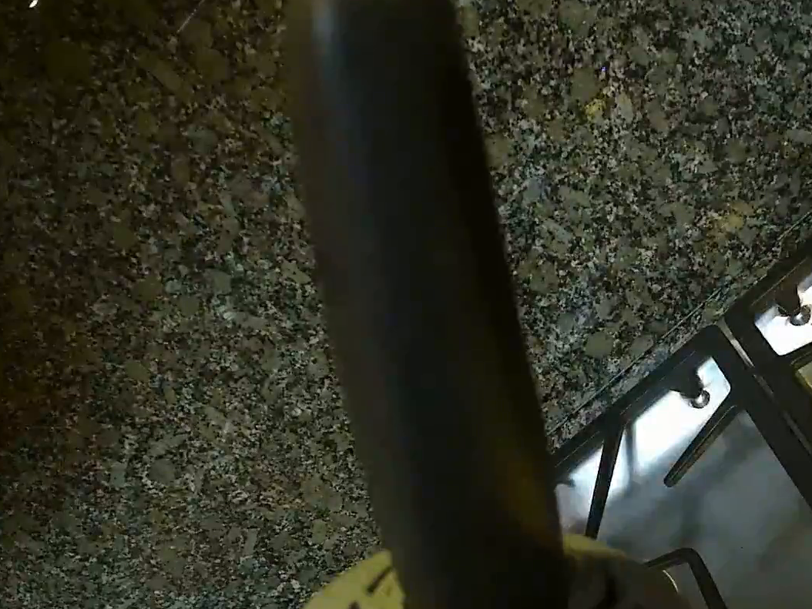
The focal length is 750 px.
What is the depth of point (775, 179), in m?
0.519
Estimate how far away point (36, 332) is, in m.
0.497
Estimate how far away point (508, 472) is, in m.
0.089
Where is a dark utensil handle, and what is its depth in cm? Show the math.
Location: (429, 351)
Endpoints: (331, 343), (515, 304)
Size in the image = √((515 - 331)² + (343 - 304)²) = 188 px
Real size ≈ 2.1 cm
Distance from the camera = focal length · real size / size in the image = 750 · 2.1 / 188 = 8.4 cm
